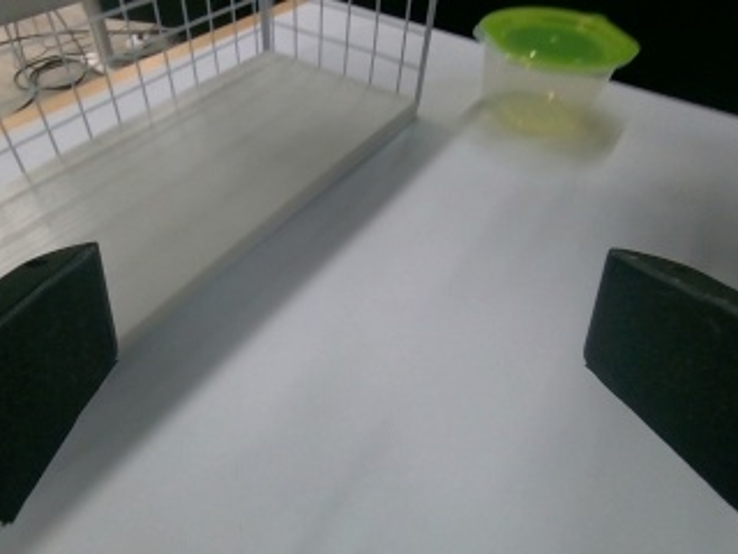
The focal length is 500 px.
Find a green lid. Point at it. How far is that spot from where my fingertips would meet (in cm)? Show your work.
Where the fingertips would meet: pixel (361, 305), depth ≈ 11.2 cm
Green lid: pixel (547, 38), depth ≈ 37.9 cm
Ahead = object depth − fingertip depth = 37.9 − 11.2 = 26.7 cm
Right of the fingertips ≈ 16.8 cm
Down from the fingertips ≈ -18.8 cm
Straight-line distance = √(ahead² + right² + down²) = √(26.7² + 16.8² + (-18.8)²) = 36.7 cm
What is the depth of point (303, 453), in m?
0.207
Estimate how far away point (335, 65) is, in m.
0.464
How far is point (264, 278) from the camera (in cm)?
27.5
